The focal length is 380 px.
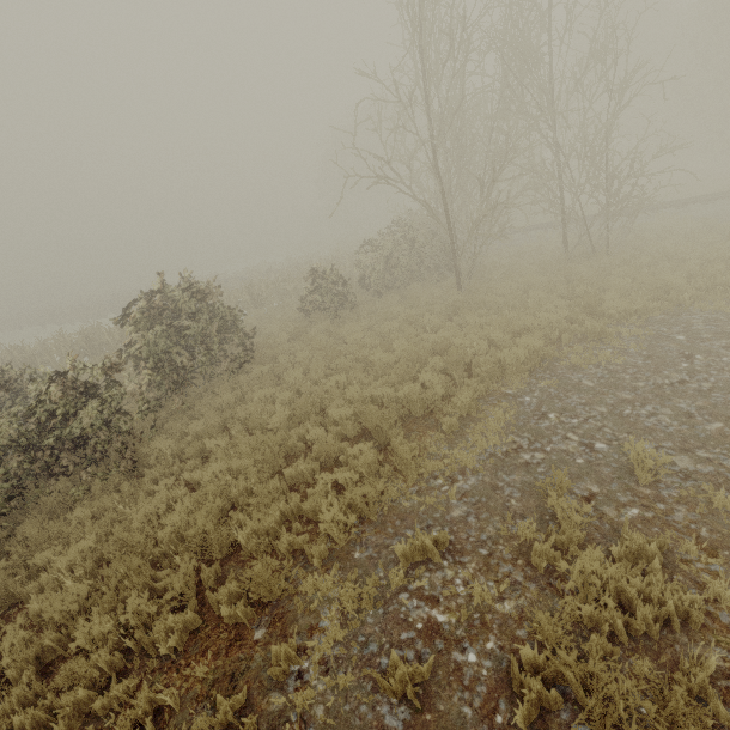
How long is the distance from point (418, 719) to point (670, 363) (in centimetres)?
780

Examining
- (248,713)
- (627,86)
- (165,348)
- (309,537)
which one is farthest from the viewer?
(627,86)

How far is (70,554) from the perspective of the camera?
5.67m

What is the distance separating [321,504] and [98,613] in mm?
3044

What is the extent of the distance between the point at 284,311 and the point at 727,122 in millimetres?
32778

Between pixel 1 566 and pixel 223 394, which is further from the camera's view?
pixel 223 394

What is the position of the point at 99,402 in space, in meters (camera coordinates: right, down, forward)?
(-5.33, 0.75, 7.63)

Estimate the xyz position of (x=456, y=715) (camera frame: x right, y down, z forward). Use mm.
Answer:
(794, 3036, 3400)

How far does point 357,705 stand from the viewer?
361cm

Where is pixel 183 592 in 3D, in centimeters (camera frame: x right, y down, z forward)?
(-237, 298, 503)

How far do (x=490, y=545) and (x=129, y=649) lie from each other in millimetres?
4530

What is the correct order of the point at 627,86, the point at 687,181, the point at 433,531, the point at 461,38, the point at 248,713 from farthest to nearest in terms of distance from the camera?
the point at 687,181 > the point at 627,86 > the point at 461,38 > the point at 433,531 > the point at 248,713

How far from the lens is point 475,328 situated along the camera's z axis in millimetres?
10406

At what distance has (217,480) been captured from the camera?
674 cm

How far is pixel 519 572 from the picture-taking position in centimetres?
445

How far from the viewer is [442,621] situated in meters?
4.14

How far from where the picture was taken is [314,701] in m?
3.56

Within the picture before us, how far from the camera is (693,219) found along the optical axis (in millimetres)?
17690

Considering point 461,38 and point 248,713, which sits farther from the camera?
point 461,38

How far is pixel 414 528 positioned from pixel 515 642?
1.78 meters

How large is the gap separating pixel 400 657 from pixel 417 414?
4497 millimetres

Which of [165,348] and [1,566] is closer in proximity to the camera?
[1,566]
